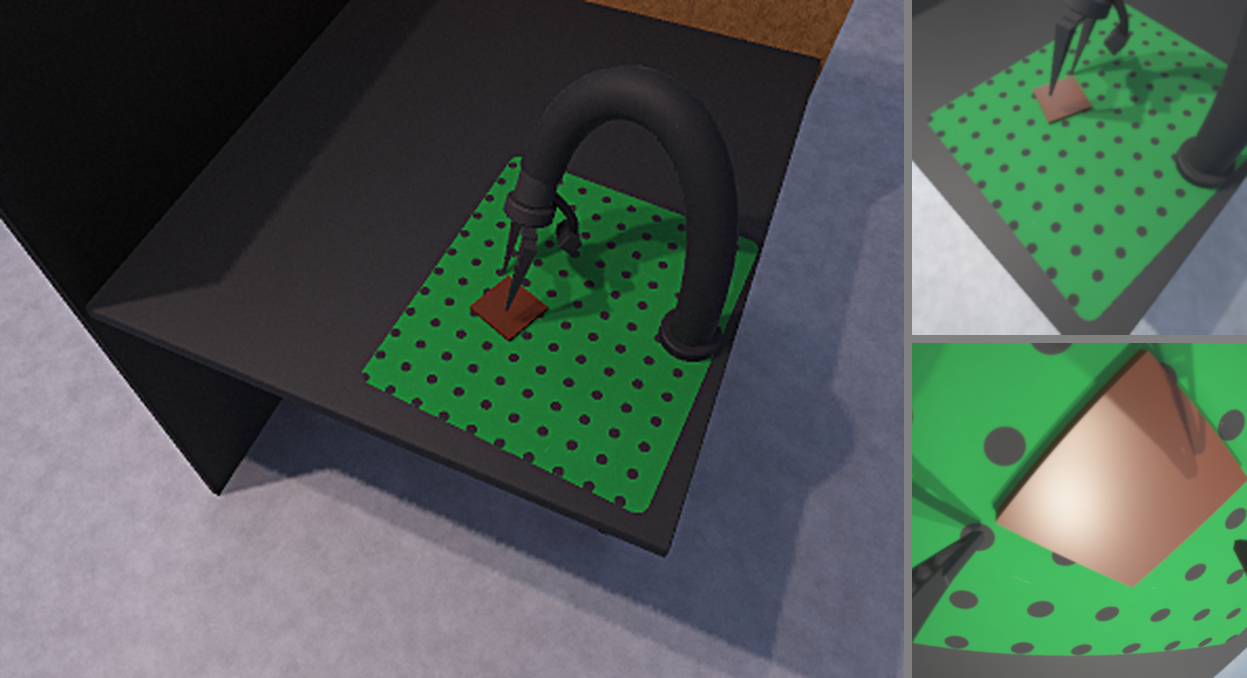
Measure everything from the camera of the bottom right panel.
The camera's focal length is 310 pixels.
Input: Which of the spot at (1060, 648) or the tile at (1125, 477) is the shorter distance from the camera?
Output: tile at (1125, 477)
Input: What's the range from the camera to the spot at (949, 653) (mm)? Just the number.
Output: 181
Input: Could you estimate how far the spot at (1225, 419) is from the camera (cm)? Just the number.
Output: 12.3
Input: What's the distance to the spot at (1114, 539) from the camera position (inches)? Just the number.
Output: 5.5
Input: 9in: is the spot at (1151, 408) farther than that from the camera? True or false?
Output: False
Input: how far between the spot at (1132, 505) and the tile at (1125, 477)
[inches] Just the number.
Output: 0.6
